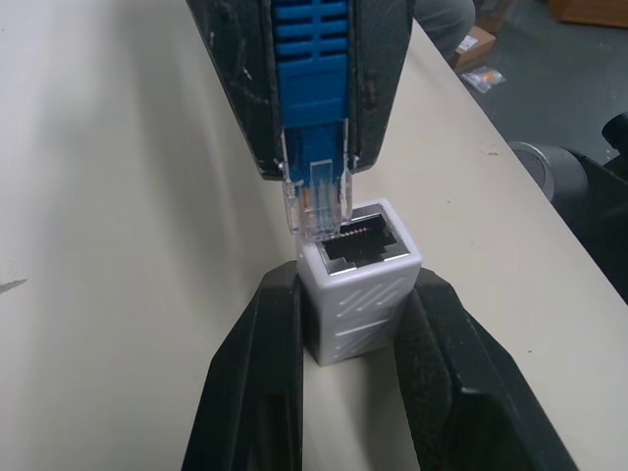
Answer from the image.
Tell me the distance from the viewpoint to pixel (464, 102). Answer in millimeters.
156 mm from the camera.
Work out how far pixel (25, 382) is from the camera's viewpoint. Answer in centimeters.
It's roughly 8.6 cm from the lens.
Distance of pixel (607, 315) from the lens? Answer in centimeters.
I'd estimate 10.6 cm.
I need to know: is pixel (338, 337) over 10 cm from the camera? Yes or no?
No
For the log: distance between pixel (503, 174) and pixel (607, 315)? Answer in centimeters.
Just about 5.4 cm.
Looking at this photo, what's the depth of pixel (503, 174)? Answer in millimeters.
134 mm.
